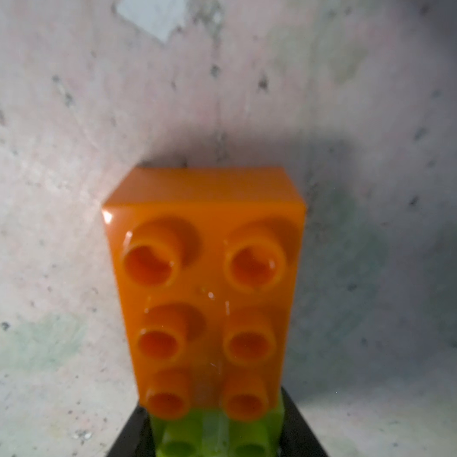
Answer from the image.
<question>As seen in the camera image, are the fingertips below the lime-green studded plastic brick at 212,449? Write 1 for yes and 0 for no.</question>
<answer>0</answer>
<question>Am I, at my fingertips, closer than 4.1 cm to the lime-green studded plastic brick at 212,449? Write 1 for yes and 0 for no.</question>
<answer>1</answer>
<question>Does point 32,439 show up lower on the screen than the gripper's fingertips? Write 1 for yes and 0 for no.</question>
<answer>1</answer>
